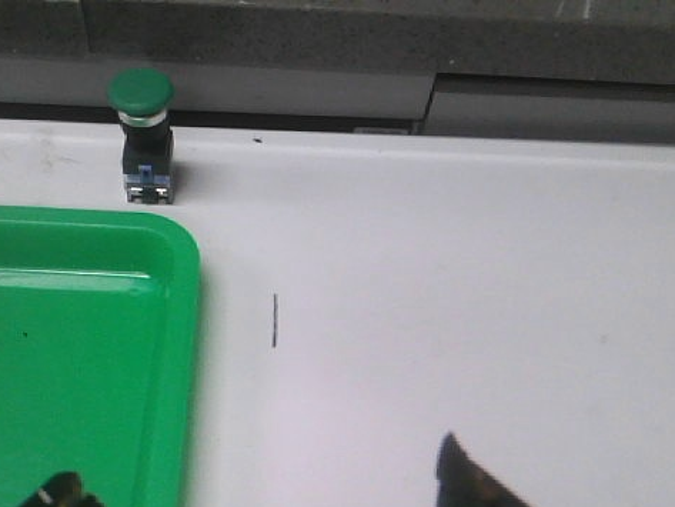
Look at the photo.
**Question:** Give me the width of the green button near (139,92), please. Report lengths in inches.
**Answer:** 1.4 inches wide.

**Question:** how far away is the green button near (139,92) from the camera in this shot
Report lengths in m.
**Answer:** About 0.397 metres.

